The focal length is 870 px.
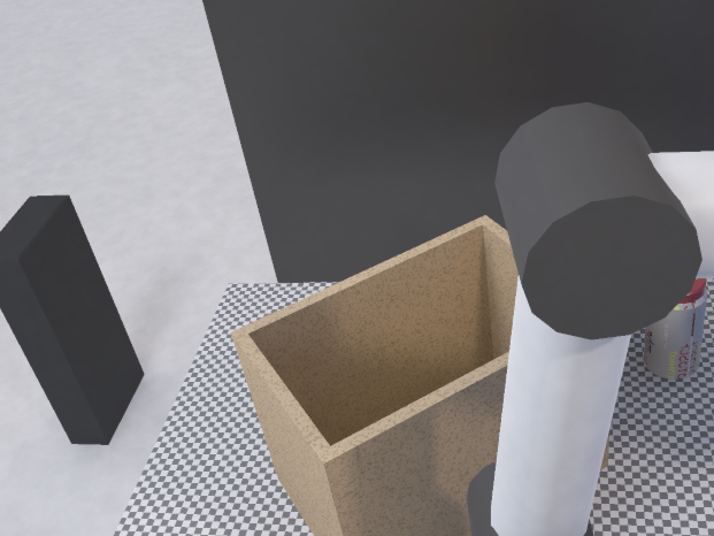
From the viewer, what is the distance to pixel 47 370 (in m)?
2.108

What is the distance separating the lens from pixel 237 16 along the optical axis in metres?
1.239

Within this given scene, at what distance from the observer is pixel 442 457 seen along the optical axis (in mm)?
767

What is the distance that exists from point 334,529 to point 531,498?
10.67 inches

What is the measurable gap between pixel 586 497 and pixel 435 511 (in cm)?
25.9

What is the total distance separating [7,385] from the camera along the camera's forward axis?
8.217 feet

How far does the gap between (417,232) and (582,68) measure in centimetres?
37.7

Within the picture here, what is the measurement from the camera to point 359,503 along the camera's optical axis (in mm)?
741

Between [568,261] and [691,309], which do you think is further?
[691,309]

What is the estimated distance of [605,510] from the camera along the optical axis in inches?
34.40

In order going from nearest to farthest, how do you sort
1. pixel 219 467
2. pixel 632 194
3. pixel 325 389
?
pixel 632 194 < pixel 325 389 < pixel 219 467

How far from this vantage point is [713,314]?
1.072 m

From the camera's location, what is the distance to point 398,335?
3.081 feet

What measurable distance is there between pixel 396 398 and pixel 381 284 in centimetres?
16.3

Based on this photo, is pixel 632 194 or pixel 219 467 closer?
pixel 632 194

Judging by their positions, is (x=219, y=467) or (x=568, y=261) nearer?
(x=568, y=261)

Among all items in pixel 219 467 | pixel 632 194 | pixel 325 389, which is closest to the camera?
pixel 632 194

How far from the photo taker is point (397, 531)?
0.787m

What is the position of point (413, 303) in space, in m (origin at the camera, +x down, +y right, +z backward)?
(0.037, 0.060, -0.927)

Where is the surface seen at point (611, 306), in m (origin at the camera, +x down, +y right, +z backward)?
(0.020, 0.130, -0.439)

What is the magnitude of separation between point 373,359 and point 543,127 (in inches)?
19.95

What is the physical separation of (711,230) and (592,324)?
0.248ft

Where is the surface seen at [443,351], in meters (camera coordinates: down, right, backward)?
(0.095, 0.098, -0.987)
